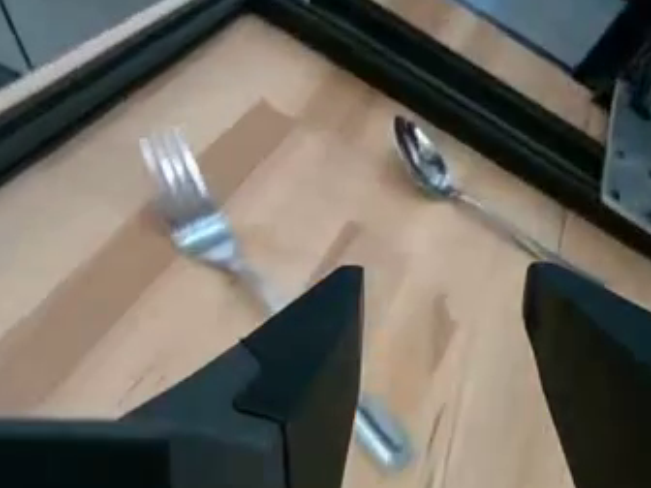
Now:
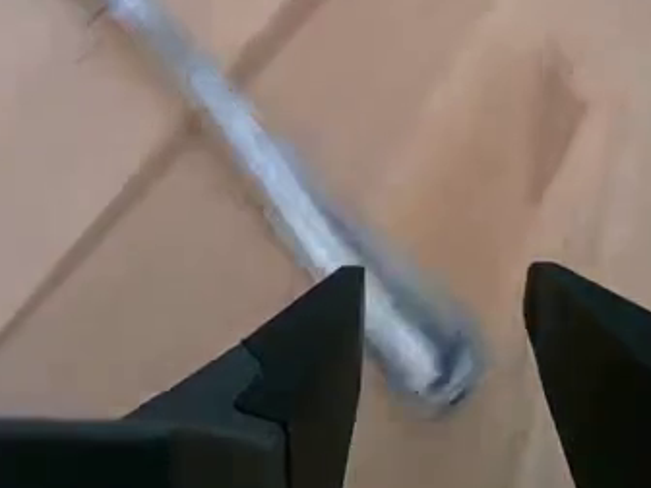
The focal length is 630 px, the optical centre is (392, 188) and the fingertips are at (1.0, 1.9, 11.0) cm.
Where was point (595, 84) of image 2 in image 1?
[461, 312]
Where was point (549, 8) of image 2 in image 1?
[437, 272]
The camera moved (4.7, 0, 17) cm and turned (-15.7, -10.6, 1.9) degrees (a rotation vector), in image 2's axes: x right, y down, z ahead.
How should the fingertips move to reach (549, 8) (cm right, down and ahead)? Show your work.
Same point in image 1: (437, 272)
Lens distortion: small
Corrected for the turn = (437, 272) rotated by (15.7, 10.6, -1.9) degrees = (558, 94)
Parallax in y = 94 - 8 = 86 px
Pixels from centre = 94 - 188 = -94 px
Depth = (focal length * move down - pixels from centre * move ahead) / parallax = (630 * 0 - (-94) * 17) / 86 = (0 - (-1598)) / 86 = 1598 / 86 = 18.6 cm
Right of the camera = (x - centre x) * depth / focal length = (549 - 392) * 18.6 / 630 = 4.6 cm
Down from the camera = (y - centre y) * depth / focal length = (8 - 188) * 18.6 / 630 = -5.3 cm
From the fingertips = (right, down, depth) - fingertips = (4.6, -5.3, 18.6) - (1.0, 1.9, 11.0) = (3.6, -7.2, 7.6) cm
Would closing now pinch that exact spot? no
